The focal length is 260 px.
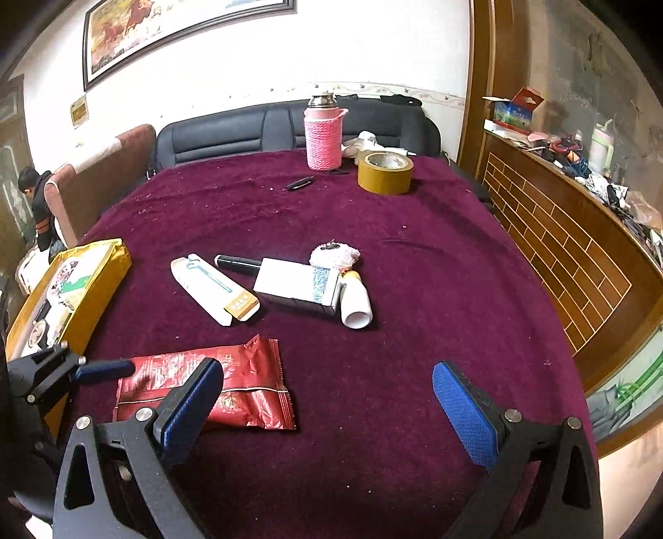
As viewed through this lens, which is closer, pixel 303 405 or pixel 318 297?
pixel 303 405

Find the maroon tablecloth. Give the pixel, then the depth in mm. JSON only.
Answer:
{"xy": [414, 249], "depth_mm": 325}

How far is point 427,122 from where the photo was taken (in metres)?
1.241

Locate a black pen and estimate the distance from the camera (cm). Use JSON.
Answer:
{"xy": [238, 261], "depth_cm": 28.9}

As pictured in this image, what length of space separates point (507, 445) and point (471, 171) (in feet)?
5.446

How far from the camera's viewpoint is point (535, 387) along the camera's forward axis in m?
0.173

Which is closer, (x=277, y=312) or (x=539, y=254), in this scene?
(x=277, y=312)

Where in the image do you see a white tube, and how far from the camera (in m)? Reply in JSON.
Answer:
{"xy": [355, 303], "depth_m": 0.228}

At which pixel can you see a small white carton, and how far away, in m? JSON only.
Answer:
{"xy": [298, 286], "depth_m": 0.233}

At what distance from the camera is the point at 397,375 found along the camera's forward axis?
0.202 meters

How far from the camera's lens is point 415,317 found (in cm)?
24.6

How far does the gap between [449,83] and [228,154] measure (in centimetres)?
156.5

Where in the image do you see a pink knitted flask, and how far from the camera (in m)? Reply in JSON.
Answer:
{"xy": [324, 137], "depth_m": 0.471}

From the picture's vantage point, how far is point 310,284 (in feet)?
0.767

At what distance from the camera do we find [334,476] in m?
0.144

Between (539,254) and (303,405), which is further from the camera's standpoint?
(539,254)

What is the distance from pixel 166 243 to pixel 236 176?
262mm

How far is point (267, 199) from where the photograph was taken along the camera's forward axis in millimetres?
432

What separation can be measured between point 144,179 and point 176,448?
186.1 centimetres

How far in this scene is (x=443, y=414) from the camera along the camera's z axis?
0.567 ft

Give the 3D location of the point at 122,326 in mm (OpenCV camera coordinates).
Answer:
(-248, 49, 233)

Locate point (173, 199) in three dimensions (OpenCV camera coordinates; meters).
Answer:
(-0.344, -0.193, 0.472)

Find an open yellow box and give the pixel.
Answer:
(95,282)
